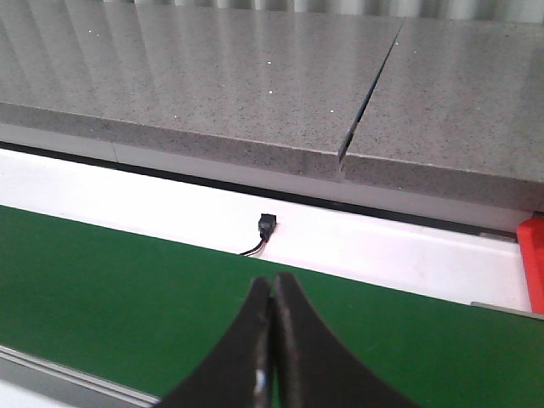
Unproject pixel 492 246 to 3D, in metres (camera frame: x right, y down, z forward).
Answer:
(0.263, 0.061, 0.498)

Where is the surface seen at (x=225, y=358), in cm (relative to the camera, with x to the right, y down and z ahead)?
(-0.8, 2.9, 7.5)

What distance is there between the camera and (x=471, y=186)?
468mm

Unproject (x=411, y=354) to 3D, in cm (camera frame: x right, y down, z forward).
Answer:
(10.7, 12.0, 31.8)

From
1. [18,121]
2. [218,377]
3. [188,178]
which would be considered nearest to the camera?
[218,377]

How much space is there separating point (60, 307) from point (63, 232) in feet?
0.350

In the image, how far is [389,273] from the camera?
47.3 cm

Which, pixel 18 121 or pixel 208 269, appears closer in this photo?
pixel 208 269

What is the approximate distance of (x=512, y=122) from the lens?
54.1 centimetres

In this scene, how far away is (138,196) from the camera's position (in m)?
0.611

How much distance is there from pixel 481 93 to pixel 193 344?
0.535 meters

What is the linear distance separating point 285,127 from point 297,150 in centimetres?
5.6

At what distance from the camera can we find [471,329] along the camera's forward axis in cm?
33.2

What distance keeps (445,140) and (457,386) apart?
0.306 meters

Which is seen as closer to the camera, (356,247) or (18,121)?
(356,247)

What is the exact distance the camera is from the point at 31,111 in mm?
657

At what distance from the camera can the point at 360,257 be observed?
49.5 cm

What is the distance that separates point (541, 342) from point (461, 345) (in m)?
0.061

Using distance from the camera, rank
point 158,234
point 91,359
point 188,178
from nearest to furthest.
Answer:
point 91,359
point 158,234
point 188,178

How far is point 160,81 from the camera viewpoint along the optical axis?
70.4cm

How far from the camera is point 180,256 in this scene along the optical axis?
41.1 centimetres

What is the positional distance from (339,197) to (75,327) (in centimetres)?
34.5
